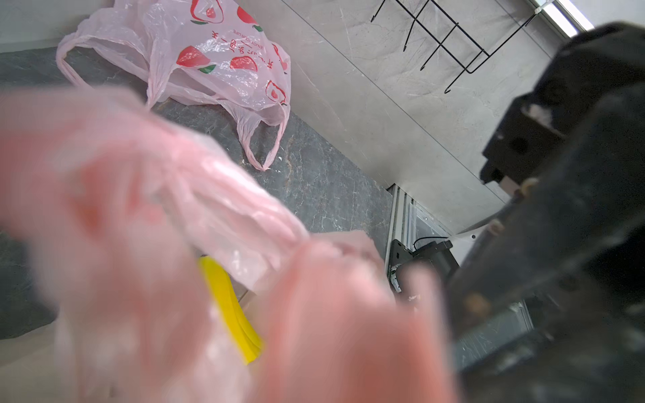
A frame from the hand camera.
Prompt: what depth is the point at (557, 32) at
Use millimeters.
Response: 427 mm

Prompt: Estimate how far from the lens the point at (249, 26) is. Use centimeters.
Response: 50.1 cm

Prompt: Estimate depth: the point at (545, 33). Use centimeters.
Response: 43.8 cm

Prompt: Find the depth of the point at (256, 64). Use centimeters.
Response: 50.1 cm

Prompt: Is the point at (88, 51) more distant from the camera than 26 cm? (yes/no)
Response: yes

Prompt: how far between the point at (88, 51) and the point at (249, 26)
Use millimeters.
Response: 294 mm

